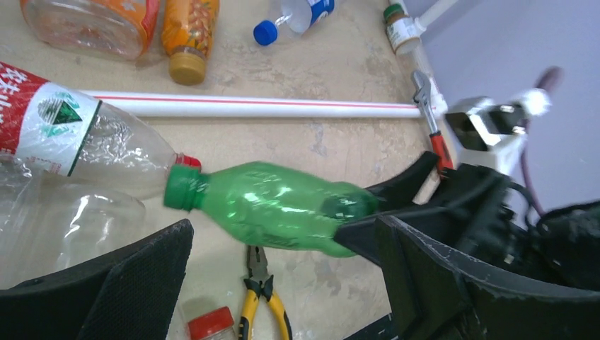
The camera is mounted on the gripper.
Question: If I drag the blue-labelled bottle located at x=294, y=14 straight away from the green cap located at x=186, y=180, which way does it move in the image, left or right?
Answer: Right

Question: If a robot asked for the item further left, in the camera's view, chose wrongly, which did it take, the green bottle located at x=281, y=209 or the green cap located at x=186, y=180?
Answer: The green bottle

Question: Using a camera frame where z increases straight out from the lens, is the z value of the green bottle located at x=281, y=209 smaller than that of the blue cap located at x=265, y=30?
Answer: Yes

